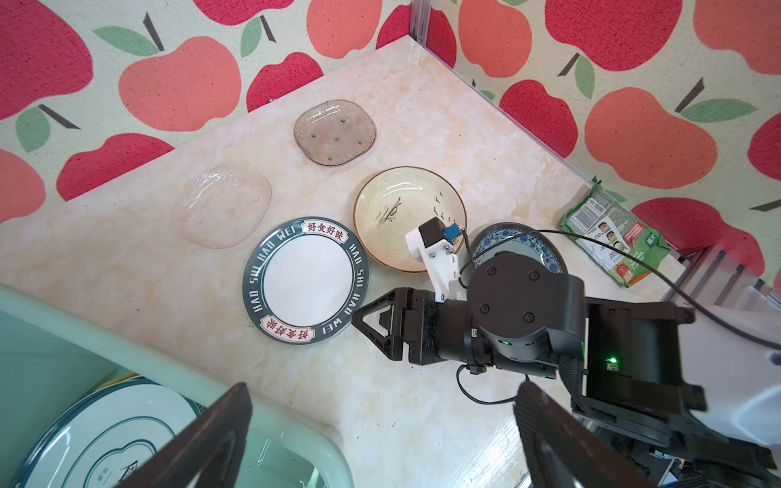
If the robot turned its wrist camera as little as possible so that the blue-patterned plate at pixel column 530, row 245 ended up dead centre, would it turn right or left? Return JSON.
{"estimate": "right"}
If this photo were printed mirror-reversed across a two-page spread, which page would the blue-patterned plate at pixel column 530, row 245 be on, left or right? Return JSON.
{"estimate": "left"}
